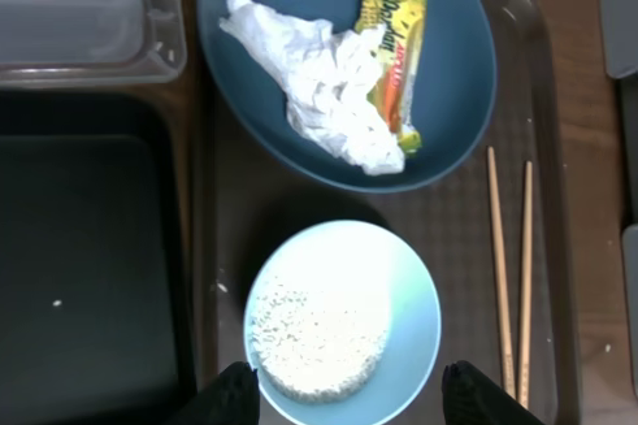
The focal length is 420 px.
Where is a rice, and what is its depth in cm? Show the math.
Pixel: (320, 324)
Endpoints: (312, 401), (323, 281)
Apparent size = √((323 − 312)² + (401 − 281)²) = 121 px
Physical size ≈ 7.3 cm
Depth = focal length × physical size / apparent size = 420 × 7.3 / 121 = 25.3 cm
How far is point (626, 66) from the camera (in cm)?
40.3
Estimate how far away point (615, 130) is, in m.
0.42
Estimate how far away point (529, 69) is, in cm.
37.9
